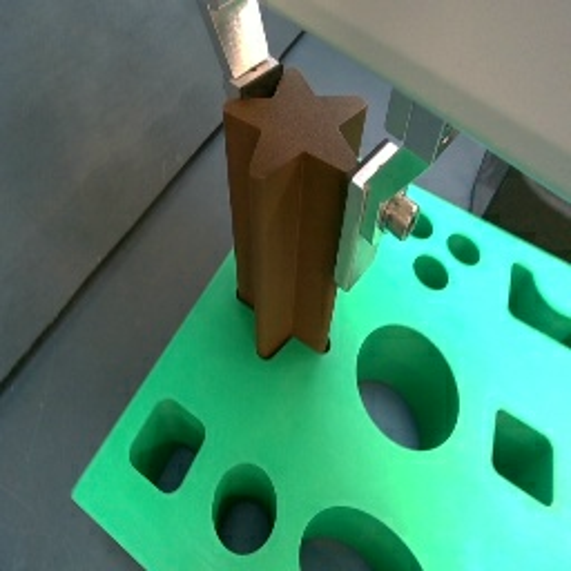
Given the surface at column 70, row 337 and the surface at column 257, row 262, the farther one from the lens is the surface at column 70, row 337.
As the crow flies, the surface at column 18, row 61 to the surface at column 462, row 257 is 28.3 cm.
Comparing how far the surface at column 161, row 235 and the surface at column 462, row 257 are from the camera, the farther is the surface at column 161, row 235.
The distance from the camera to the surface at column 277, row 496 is 14.7 cm.
